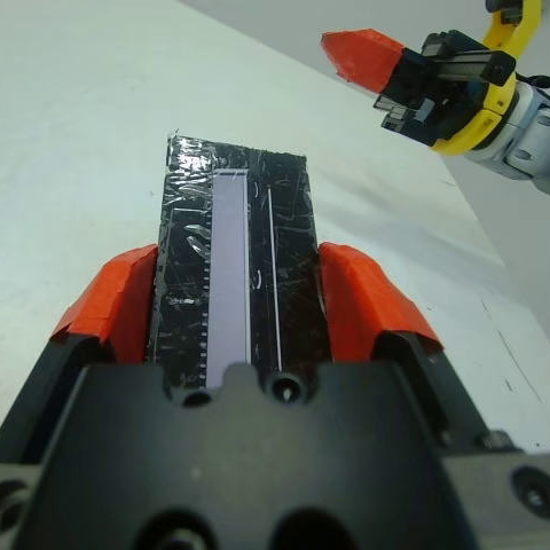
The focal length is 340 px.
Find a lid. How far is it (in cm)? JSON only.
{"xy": [234, 195], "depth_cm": 13.0}
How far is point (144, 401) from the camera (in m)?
0.055
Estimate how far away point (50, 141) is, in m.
0.226
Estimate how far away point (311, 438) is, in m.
0.050
